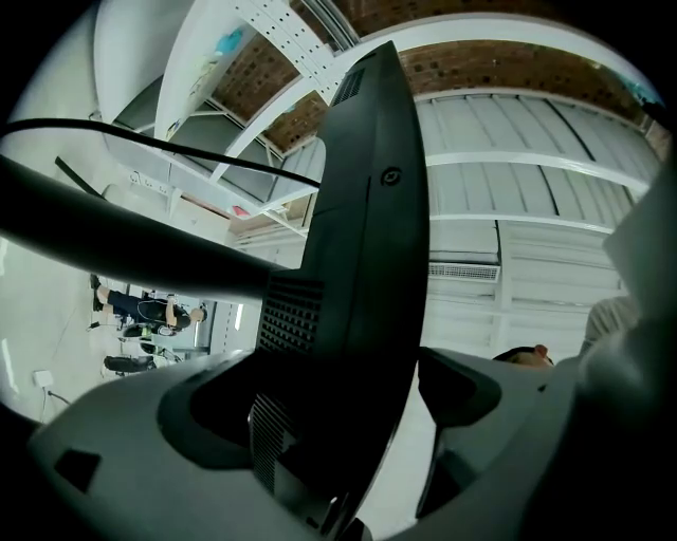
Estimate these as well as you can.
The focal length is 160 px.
Operator: What is the distance between the camera and the spot at pixel <329, 287>?
Robot: 9.8 centimetres
Operator: At what distance from the camera does the spot at pixel <337, 272> appear?
Robot: 9.7 centimetres
Operator: Find the distance between the spot at pixel <293, 281> and the camera.
Robot: 11.1 centimetres
Operator: 20 centimetres — is the spot at pixel <313, 321> closer than that to the camera?
Robot: Yes
Operator: how far between the spot at pixel <293, 281> and the spot at pixel <281, 299>
Robot: 1.7 centimetres
Operator: If I'm looking through this camera, how far away is the spot at pixel <335, 354>?
Robot: 8.9 centimetres
Operator: Tell me how far into the scene the spot at pixel <310, 301> sits, measured from the camera.
Robot: 10.2 centimetres
